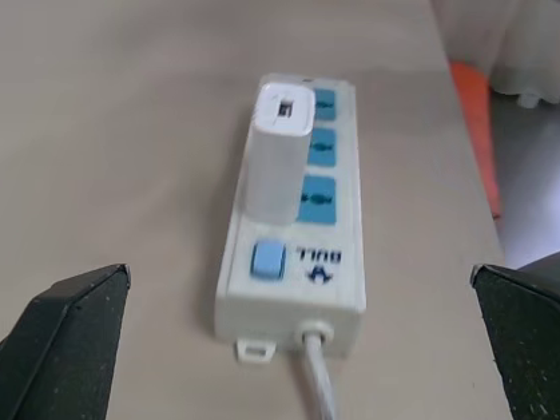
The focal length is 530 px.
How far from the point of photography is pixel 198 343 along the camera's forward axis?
0.689 ft

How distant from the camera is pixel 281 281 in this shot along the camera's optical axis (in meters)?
0.201

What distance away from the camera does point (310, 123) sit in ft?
0.633

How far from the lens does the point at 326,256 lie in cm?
21.2

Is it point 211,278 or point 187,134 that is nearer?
point 211,278

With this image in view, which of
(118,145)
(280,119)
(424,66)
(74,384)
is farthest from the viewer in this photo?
(424,66)

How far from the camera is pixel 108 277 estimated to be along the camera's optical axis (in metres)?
0.091

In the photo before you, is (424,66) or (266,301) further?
(424,66)

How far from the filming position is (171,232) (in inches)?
9.89

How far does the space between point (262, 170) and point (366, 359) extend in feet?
0.294

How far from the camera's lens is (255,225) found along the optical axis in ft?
0.723

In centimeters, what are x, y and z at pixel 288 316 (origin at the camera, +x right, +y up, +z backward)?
(0.3, -4.1, -20.2)

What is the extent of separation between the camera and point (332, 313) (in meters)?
0.200

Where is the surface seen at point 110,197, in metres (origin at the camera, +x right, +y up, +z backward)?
(-0.086, 0.006, -0.263)

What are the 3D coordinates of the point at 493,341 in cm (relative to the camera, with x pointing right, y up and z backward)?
(4.0, -2.5, -9.8)

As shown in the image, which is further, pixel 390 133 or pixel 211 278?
pixel 390 133

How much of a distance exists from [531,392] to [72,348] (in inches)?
2.79

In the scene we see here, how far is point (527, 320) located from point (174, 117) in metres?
0.267

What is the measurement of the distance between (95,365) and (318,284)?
0.422ft

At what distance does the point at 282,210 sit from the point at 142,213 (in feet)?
0.268

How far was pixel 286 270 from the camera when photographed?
205 mm

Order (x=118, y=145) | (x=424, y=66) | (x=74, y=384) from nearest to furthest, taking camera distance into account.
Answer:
(x=74, y=384), (x=118, y=145), (x=424, y=66)

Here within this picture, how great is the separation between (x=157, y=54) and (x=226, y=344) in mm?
241
